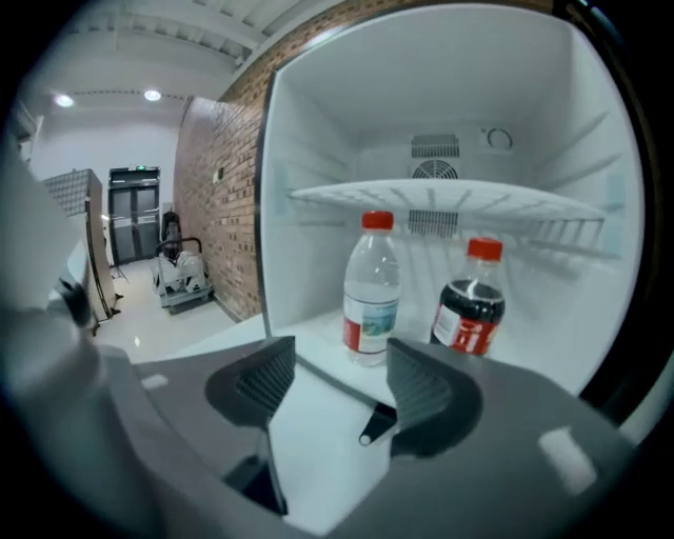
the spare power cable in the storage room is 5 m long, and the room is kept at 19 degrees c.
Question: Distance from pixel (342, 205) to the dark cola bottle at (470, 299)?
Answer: 26.4 centimetres

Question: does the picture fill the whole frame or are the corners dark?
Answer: the corners are dark, with the picture showing as a rounded fisheye view.

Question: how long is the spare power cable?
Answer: the spare power cable is 5 m long.

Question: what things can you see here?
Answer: two bottles with red caps, a fridge with a wire shelf, gripper jaws, a brick wall, a cart, a door

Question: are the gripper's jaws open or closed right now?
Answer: the jaws are open, with a gap between them.

